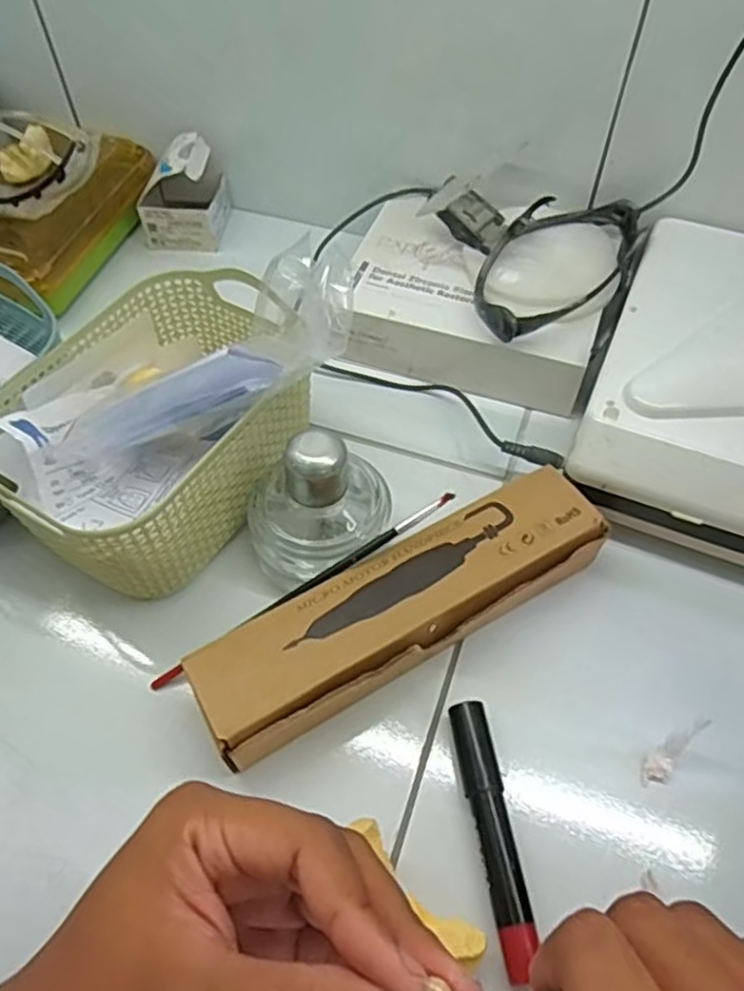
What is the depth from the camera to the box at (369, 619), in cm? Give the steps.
Edges: (204, 722), (585, 498)
Real size parallel to the image plane ≈ 21.4 cm
Size in the image = sqrt((585 - 204)^2 + (722 - 498)^2) = 442 px
Focal length ≈ 700 px
Distance = focal length * real size / size in the image = 700 * 21.4 / 442 = 33.9 cm
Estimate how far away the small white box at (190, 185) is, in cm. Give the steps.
Edges: (186, 132), (186, 251)
Real size parallel to the image plane ≈ 9.0 cm
Size in the image = 251 - 132 = 119 px
Distance = focal length * real size / size in the image = 700 * 9.0 / 119 = 52.9 cm
